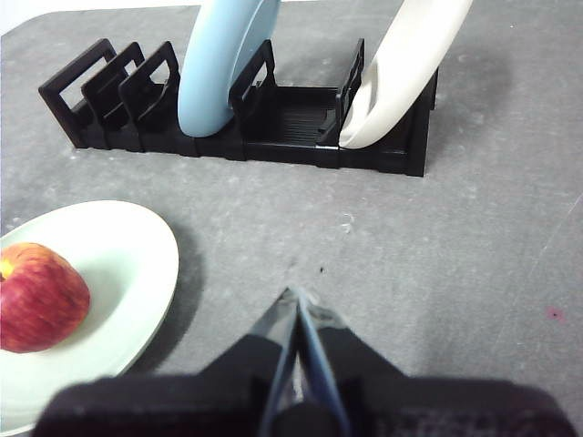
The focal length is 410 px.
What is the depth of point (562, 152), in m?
0.36
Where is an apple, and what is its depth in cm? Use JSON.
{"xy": [36, 296], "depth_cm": 26.7}
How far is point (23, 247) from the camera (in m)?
0.28
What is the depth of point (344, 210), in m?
0.36
